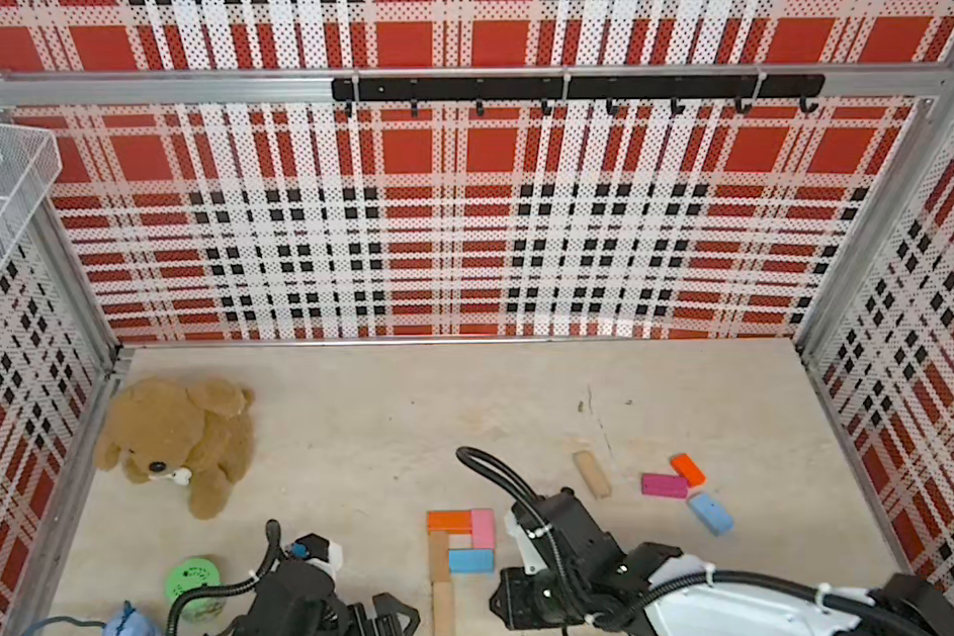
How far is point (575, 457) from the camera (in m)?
1.080
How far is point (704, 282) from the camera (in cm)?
119.6
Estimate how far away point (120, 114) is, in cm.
95.3
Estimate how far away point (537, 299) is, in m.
1.237
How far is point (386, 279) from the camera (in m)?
1.194
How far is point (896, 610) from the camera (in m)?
0.506
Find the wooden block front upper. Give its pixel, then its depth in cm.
(444, 592), 94.9 cm
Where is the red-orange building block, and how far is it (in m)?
(682, 462), 1.075 m
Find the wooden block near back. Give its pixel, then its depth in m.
(598, 481), 1.056 m
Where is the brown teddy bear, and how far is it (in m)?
(198, 436), 0.957 m
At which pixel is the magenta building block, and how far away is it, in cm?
(649, 481), 105.8 cm
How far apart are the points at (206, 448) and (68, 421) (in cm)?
32.6
